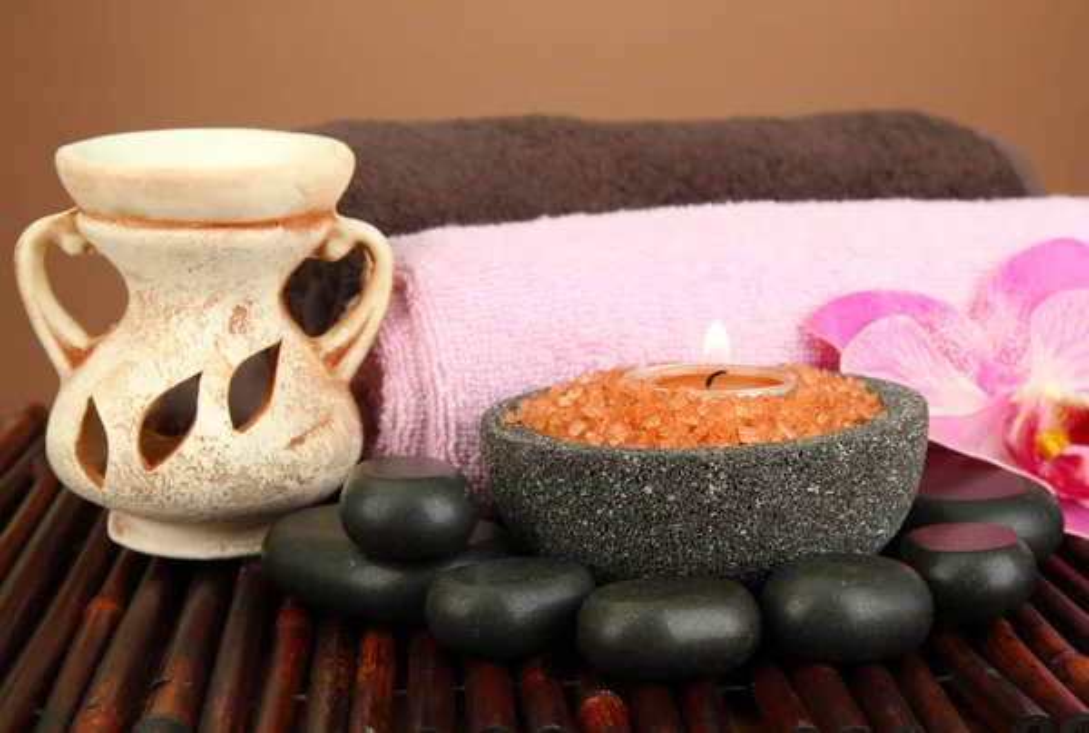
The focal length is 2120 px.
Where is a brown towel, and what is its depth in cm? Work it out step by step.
Location: (634, 171)
Endpoints: (345, 198), (1010, 149)
Apparent size = √((1010 - 345)² + (198 - 149)²) = 667 px
True size ≈ 20.2 cm
Depth = focal length × true size / apparent size = 2120 × 20.2 / 667 = 64.2 cm
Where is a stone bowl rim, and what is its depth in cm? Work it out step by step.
Location: (710, 452)
Endpoints: (485, 430), (928, 416)
Apparent size = √((928 - 485)² + (430 - 416)²) = 443 px
True size ≈ 9.9 cm
Depth = focal length × true size / apparent size = 2120 × 9.9 / 443 = 47.4 cm
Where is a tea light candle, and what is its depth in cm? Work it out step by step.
Location: (717, 372)
Endpoints: (625, 374), (794, 376)
Apparent size = √((794 - 625)² + (376 - 374)²) = 169 px
True size ≈ 3.8 cm
Depth = focal length × true size / apparent size = 2120 × 3.8 / 169 = 47.7 cm
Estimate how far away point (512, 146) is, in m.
0.629
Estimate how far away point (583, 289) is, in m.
0.532
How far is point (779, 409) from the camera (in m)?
0.458
